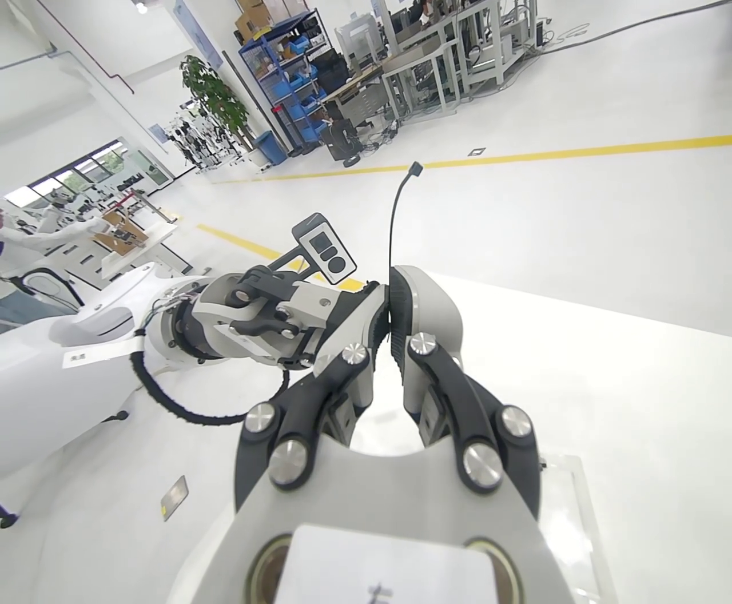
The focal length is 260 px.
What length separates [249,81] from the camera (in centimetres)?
410.3

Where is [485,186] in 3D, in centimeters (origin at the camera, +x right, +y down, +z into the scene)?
(73.3, -72.1, 191.7)

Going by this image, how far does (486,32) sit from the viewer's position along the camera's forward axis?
2932mm

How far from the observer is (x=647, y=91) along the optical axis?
186.3cm

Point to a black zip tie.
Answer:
[416, 169]

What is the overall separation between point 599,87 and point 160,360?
10.716 feet

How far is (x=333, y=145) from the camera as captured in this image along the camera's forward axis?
360.1cm

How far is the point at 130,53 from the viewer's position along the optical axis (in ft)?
15.182

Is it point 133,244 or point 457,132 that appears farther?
point 457,132

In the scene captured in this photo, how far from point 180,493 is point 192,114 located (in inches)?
259.22

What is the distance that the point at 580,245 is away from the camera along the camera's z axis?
1.283m

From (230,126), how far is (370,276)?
15.733ft

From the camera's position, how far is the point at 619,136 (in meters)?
1.661

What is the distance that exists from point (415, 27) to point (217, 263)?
12.659ft

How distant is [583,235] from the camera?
130.9cm

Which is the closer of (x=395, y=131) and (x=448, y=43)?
(x=448, y=43)

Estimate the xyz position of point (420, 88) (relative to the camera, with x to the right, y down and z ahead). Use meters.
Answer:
(0.470, -2.808, 3.685)

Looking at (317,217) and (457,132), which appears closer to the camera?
(317,217)
